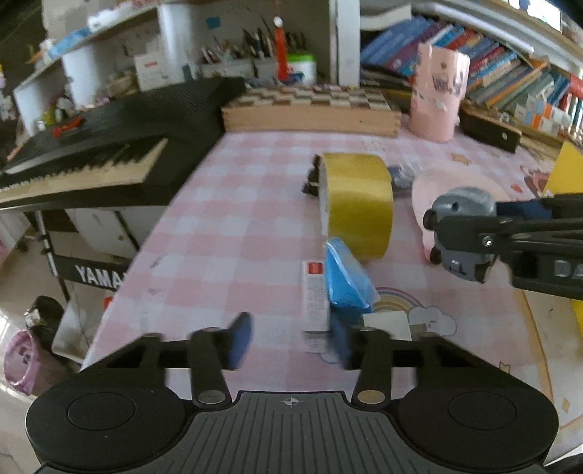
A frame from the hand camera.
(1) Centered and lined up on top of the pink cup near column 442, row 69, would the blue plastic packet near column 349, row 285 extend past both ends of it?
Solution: no
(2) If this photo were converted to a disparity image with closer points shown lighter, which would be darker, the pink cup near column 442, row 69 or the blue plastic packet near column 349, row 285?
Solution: the pink cup
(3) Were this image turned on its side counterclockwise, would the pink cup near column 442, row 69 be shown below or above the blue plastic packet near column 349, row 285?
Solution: above
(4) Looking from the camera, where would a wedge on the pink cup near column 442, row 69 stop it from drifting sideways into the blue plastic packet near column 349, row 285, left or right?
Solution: left
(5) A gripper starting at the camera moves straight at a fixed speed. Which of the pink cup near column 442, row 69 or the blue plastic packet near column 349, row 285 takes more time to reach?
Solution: the pink cup
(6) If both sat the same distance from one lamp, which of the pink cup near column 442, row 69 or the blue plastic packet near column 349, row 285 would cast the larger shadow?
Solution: the pink cup
